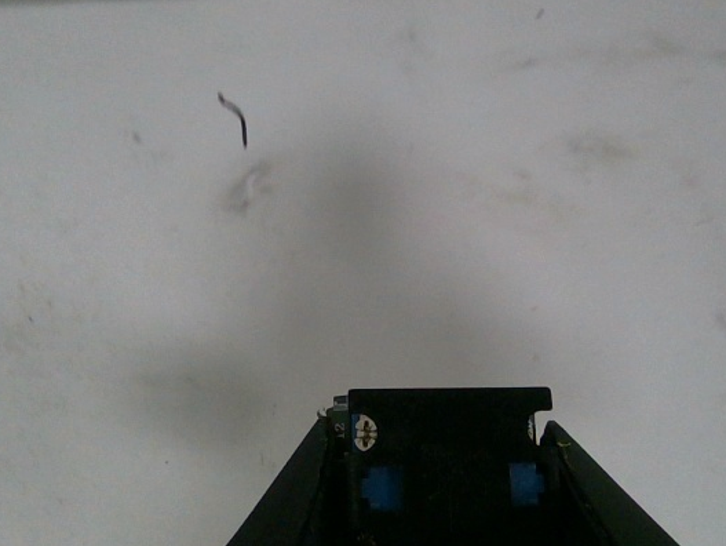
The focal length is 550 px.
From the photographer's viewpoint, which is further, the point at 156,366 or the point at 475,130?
the point at 475,130

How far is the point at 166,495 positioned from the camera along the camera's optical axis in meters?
0.201

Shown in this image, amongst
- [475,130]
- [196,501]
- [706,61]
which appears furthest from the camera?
[706,61]

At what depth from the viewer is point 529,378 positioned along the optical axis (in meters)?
0.225

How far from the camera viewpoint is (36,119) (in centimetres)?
27.3

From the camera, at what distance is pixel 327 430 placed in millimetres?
91

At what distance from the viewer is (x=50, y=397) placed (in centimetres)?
21.5

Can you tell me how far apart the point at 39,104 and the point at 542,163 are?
0.249 m

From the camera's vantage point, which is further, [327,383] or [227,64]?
[227,64]

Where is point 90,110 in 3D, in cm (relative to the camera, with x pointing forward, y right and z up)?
(27.6, -13.3, 7.9)

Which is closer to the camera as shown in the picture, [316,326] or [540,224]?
[316,326]

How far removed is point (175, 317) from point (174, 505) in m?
0.074

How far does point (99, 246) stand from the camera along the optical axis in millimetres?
245

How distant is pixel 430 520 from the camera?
7.9cm

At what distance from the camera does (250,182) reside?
0.857ft

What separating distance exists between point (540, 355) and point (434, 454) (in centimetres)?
16.1

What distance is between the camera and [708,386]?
0.226 metres

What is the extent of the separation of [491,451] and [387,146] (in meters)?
0.210

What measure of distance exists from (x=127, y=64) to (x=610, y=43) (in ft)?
0.861

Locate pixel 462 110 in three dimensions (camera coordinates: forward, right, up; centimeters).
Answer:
(28.5, 5.1, 8.3)

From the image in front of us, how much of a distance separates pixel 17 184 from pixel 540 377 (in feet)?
0.817

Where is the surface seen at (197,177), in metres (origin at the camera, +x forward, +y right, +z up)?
(0.262, -0.077, 0.044)

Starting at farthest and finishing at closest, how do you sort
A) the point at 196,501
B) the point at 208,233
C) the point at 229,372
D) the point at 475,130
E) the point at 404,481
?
the point at 475,130, the point at 208,233, the point at 229,372, the point at 196,501, the point at 404,481
